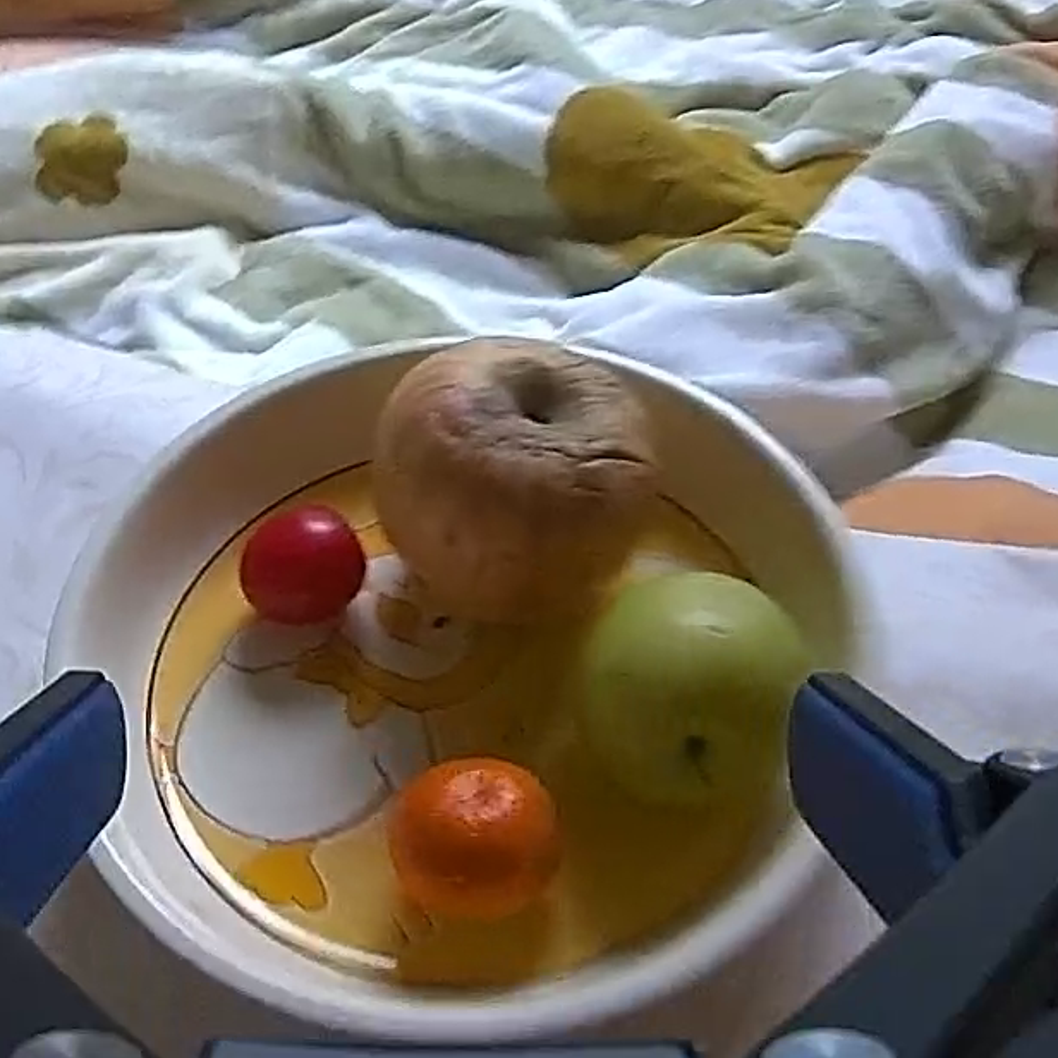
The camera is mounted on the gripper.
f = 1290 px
Measured across, the wrinkled brown apple at pixel (510, 454) comes to 0.066 m.
In camera coordinates, the green apple at pixel (691, 663) has a depth of 0.259 m.
In reality, the red fruit at pixel (301, 562) is 0.032 m wide.
The orange at pixel (473, 825) lies at roughly 0.253 m from the camera.
